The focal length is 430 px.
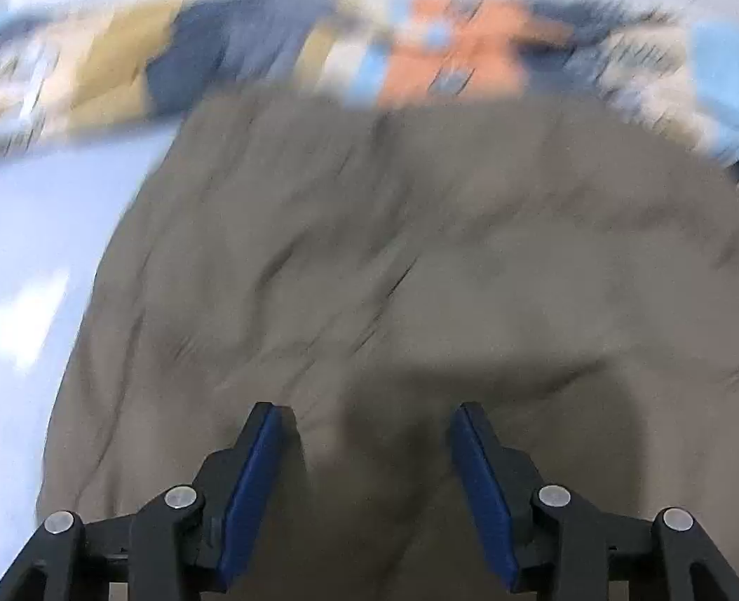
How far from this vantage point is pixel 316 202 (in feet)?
0.579

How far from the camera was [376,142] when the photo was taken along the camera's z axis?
0.678ft

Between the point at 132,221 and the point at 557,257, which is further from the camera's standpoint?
the point at 132,221

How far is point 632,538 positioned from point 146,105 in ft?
1.714

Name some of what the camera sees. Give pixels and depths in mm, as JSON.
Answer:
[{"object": "large olive-brown quilted jacket", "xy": [442, 281], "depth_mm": 155}]

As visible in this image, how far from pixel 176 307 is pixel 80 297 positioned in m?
0.176

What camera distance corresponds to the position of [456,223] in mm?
173

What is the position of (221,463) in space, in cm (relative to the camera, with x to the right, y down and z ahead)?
(-3.2, 3.5, 8.4)

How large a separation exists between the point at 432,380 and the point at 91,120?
0.488 metres

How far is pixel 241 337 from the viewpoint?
0.139 meters

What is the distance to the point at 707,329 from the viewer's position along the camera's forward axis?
12.8 cm

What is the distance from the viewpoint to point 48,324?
0.240m

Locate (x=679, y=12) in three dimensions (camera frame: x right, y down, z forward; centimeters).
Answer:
(48.6, -45.2, 42.9)

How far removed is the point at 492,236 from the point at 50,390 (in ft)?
0.854

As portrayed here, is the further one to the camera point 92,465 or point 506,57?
point 506,57

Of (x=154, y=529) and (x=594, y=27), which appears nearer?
(x=154, y=529)

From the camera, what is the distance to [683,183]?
18.1 cm

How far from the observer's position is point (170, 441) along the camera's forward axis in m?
0.120
